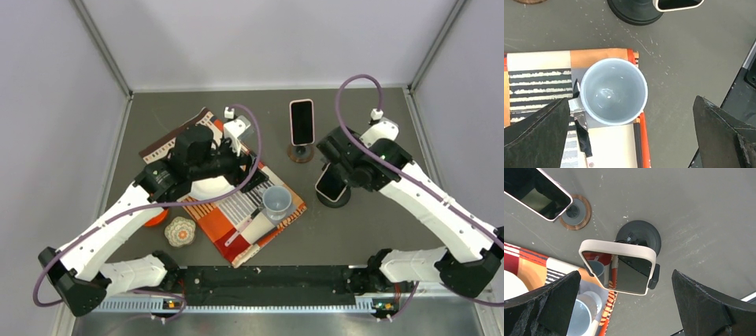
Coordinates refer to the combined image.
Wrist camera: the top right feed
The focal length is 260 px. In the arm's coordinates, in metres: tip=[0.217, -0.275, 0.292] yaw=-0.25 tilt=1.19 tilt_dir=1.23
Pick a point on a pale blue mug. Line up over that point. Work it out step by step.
Pale blue mug: at (612, 91)
Where the gripper would land: (593, 136)
Offset right in the picture: about 0.024 m
Offset up in the picture: about 0.065 m
Picture right, in the arm's axes = (cos(yaw), sin(yaw)) = (cos(-0.25), sin(-0.25)) = (0.969, -0.247)
Picture up, in the arm's axes = (-sin(yaw), cos(yaw)) = (0.247, 0.969)
Move = offset right * picture right + offset up * picture up = 0.024 * (0.969, -0.247) + 0.065 * (0.247, 0.969) = (0.039, 0.057) m
New position = tip + move = (0.217, -0.275) + (0.039, 0.057) = (0.256, -0.218) m
Distance to move = sqrt(0.039^2 + 0.057^2) = 0.069 m
Lined up to begin with (within 0.02 m)? 0.069 >= 0.02, so no
